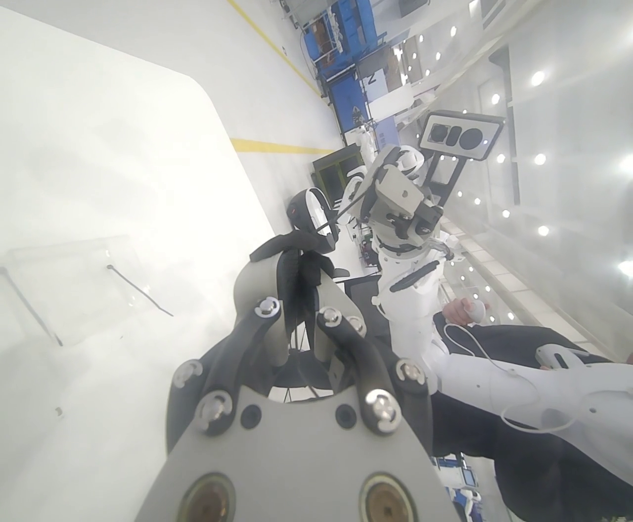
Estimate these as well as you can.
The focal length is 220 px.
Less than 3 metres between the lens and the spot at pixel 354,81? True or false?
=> false
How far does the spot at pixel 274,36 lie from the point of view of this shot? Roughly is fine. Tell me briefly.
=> Around 3.2 metres.
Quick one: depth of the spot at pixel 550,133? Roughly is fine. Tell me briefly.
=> Looks like 4.1 metres.
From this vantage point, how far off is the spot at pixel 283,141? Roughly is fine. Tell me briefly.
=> Close to 2.6 metres.
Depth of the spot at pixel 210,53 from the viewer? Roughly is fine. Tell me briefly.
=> Close to 1.7 metres.
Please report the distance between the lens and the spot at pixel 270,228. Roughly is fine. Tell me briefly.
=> About 0.6 metres.
